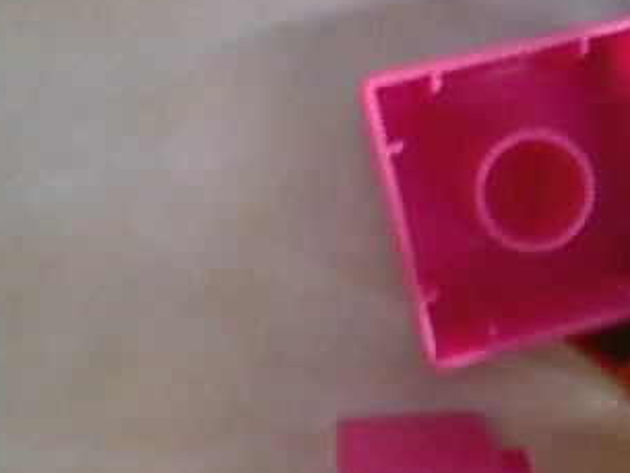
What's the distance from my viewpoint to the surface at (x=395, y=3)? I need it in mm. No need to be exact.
Roughly 104 mm from the viewpoint.
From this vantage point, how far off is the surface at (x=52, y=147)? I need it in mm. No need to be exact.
107 mm.
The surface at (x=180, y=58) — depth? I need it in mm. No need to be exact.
I'd say 106 mm.
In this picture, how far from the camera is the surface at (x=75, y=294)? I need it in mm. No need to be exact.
I'd say 109 mm.
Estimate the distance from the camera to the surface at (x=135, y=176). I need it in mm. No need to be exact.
107 mm or so.
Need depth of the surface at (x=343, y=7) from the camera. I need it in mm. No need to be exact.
105 mm, roughly.
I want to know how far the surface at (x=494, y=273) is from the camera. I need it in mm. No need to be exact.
The depth is 90 mm.
